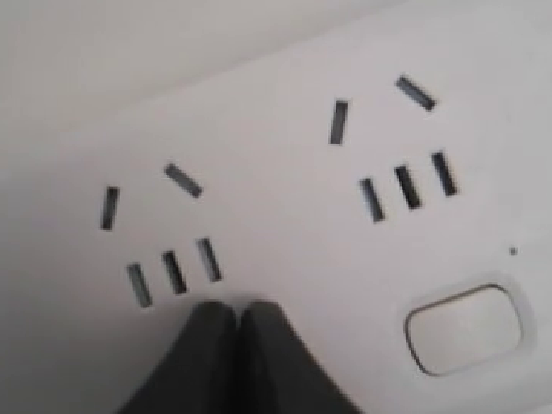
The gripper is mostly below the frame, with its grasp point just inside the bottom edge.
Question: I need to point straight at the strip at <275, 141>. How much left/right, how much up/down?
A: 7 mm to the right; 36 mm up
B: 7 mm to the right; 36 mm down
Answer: A

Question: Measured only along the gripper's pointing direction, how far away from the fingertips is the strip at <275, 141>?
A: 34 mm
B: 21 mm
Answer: B

